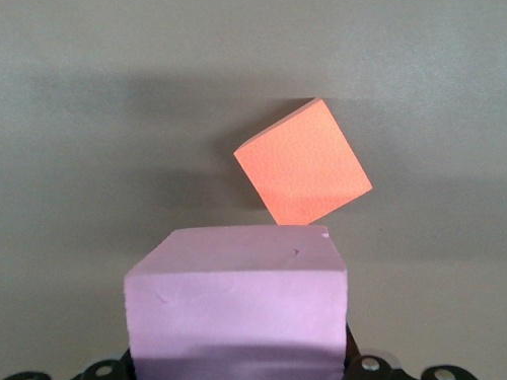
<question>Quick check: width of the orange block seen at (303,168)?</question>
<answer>5.8 cm</answer>
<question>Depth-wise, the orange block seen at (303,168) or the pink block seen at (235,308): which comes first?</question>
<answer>That's the pink block.</answer>
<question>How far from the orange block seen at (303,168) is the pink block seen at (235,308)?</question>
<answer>Looks like 12.7 cm.</answer>
